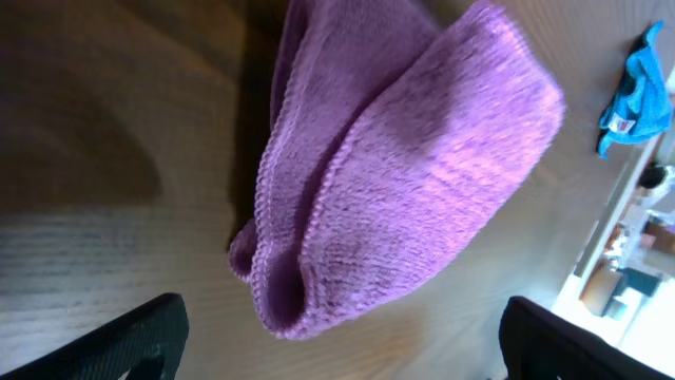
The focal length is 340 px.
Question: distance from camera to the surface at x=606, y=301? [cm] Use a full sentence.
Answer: The distance from the camera to the surface at x=606, y=301 is 111.4 centimetres.

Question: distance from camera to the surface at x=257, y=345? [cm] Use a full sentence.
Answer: The distance from the camera to the surface at x=257, y=345 is 17.5 centimetres.

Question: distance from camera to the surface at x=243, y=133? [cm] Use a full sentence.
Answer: The distance from the camera to the surface at x=243, y=133 is 12.4 centimetres.

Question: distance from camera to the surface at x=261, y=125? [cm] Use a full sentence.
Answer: The distance from the camera to the surface at x=261, y=125 is 12.8 centimetres.

